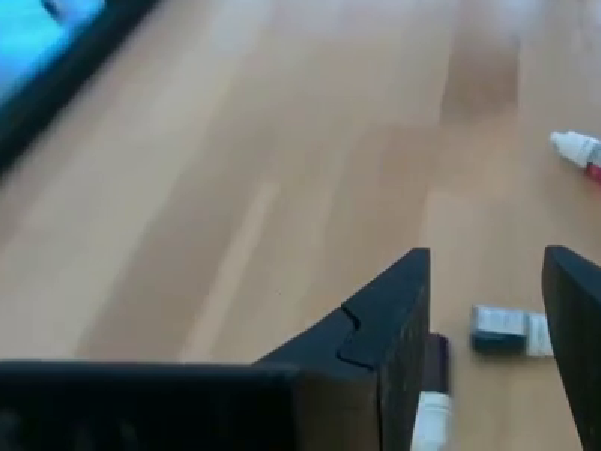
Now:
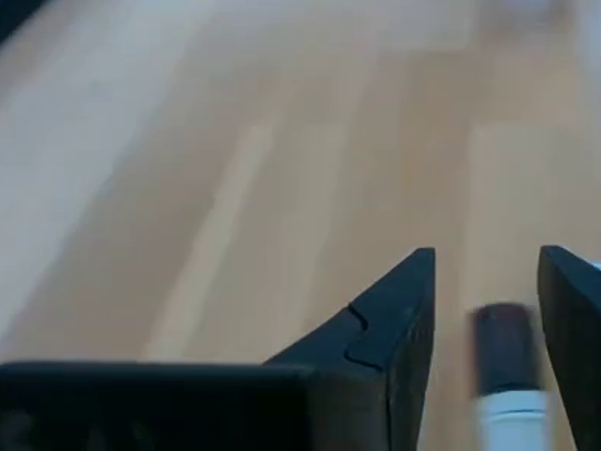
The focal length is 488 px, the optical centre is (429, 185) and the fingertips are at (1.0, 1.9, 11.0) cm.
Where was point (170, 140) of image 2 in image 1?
[199, 192]
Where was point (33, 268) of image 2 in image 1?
[98, 295]
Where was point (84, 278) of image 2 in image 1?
[135, 304]
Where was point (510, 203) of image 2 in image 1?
[452, 255]
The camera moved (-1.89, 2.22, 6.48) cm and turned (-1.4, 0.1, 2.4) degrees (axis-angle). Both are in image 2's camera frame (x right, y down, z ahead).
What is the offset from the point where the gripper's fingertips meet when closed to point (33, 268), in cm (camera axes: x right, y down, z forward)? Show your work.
In image 1: (98, 295)
Lens distortion: small
With the camera's turn undone = (98, 295) rotated by (1.4, -0.1, -2.4) degrees = (103, 296)
Shift in x = 103 - 33 = 70 px
Pixels from centre = 103 - 429 = -326 px
Depth = (focal length × move right - pixels from centre × move ahead) / shift = (488 × (-1.89) - (-326) × 6.48) / 70 = (-922.32 - (-2112.48)) / 70 = 1190.16 / 70 = 17.0 cm
Right of the camera ≈ -14.0 cm
Down from the camera ≈ 2.9 cm
Offset = (right, down, depth) - fingertips = (-14.0, 2.9, 17.0) - (1.0, 1.9, 11.0) = (-15.0, 1.0, 6.0) cm
Between the fingers? no
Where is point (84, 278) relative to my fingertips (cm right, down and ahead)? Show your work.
In image 1: (135, 304)
Lens distortion: small
With the camera's turn undone = (135, 304) rotated by (1.4, -0.1, -2.4) degrees = (141, 304)
Shift in x = 141 - 84 = 57 px
Pixels from centre = 141 - 429 = -288 px
Depth = (focal length × move right - pixels from centre × move ahead) / shift = (488 × (-1.89) - (-288) × 6.48) / 57 = (-922.32 - (-1866.24)) / 57 = 943.92 / 57 = 16.6 cm
Right of the camera ≈ -11.9 cm
Down from the camera ≈ 3.2 cm
Offset = (right, down, depth) - fingertips = (-11.9, 3.2, 16.6) - (1.0, 1.9, 11.0) = (-12.9, 1.3, 5.6) cm
Between the fingers? no
